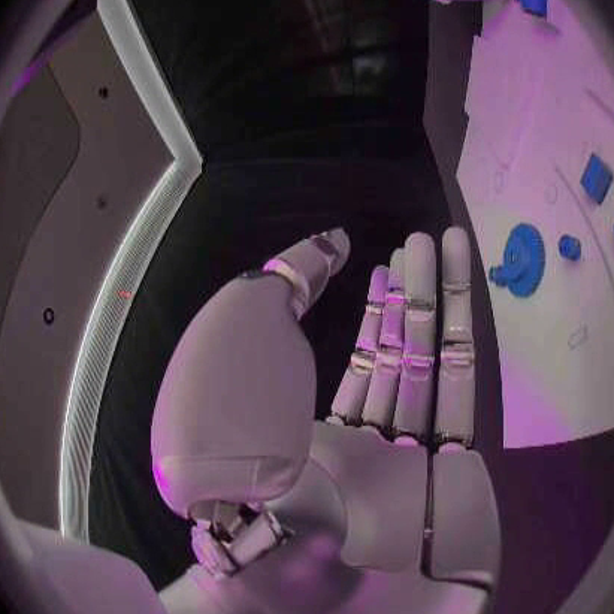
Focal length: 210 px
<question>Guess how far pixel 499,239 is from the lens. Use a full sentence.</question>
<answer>From the lens, pixel 499,239 is about 18.5 cm away.</answer>
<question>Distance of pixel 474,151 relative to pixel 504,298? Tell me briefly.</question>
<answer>Straight-line distance, pixel 504,298 to pixel 474,151: 21.1 cm.</answer>
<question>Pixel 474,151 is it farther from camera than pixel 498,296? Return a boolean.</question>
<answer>True</answer>
